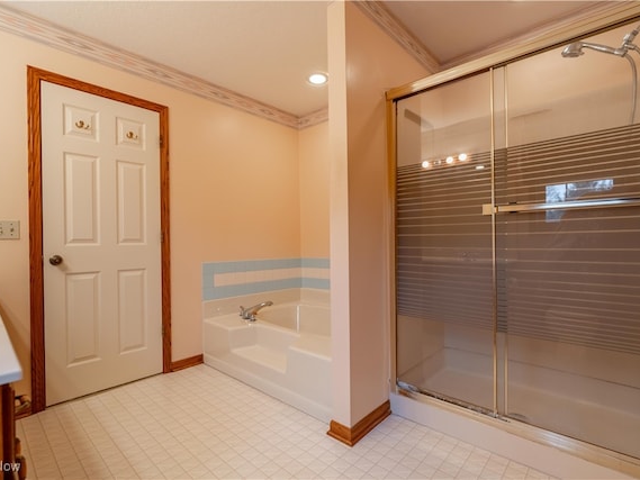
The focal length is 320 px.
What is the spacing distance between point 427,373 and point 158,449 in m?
1.47

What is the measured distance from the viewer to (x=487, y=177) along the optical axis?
1.56m

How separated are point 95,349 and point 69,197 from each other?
961 mm

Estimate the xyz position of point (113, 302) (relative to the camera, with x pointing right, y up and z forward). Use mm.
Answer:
(-1369, -416, 2084)

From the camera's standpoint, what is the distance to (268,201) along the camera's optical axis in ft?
9.85

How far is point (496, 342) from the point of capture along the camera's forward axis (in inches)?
62.6

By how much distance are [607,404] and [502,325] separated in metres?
0.65

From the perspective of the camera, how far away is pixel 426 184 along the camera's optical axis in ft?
5.75

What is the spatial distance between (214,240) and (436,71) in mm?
2135

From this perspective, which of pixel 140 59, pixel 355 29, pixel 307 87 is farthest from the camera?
pixel 307 87

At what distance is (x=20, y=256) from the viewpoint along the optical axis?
1736mm

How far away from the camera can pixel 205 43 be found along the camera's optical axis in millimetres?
2011

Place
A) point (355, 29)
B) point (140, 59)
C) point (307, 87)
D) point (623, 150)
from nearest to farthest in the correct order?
1. point (623, 150)
2. point (355, 29)
3. point (140, 59)
4. point (307, 87)

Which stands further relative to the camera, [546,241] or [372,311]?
[372,311]

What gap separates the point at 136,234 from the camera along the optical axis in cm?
218

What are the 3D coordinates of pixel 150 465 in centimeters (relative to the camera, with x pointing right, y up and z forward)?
(-74, -98, 137)

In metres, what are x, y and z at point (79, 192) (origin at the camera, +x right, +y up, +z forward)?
(-1.48, 0.29, 1.93)

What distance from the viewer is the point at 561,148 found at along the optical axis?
138cm

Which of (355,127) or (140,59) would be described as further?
(140,59)

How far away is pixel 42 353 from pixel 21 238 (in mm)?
661

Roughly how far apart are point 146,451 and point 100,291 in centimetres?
106

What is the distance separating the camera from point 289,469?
53.1 inches

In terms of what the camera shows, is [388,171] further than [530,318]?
Yes
